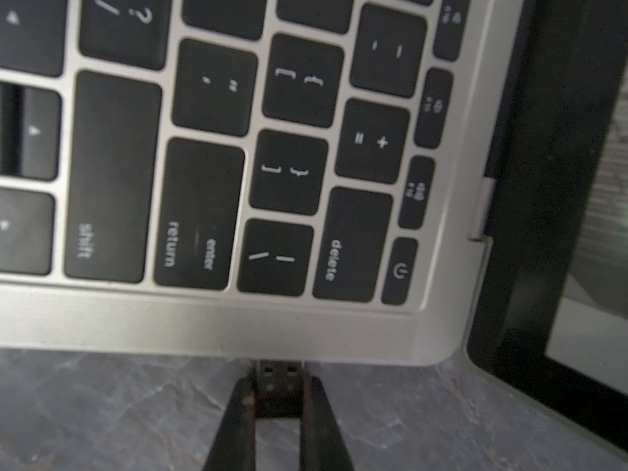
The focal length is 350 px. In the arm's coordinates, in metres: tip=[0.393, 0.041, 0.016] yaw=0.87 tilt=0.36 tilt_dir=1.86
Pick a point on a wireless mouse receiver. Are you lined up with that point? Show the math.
Wireless mouse receiver: at (279, 378)
Where the gripper would land: (273, 402)
Gap right in the image: about 0.001 m
Gap up in the image: about 0.008 m
Image right, in the arm's axes = (cos(yaw), sin(yaw)) = (cos(0.87), sin(0.87)) = (0.645, 0.764)
Image up, in the arm's axes = (-sin(yaw), cos(yaw)) = (-0.764, 0.645)
Move = gap right * image right + gap up * image up = 0.001 * (0.645, 0.764) + 0.008 * (-0.764, 0.645) = (-0.005, 0.006) m
Target = tip + move = (0.393, 0.041) + (-0.005, 0.006) = (0.388, 0.047) m
Distance to move = sqrt((-0.005)^2 + 0.006^2) = 0.008 m
Lined up (within 0.02 m)? 0.008 < 0.02, so yes
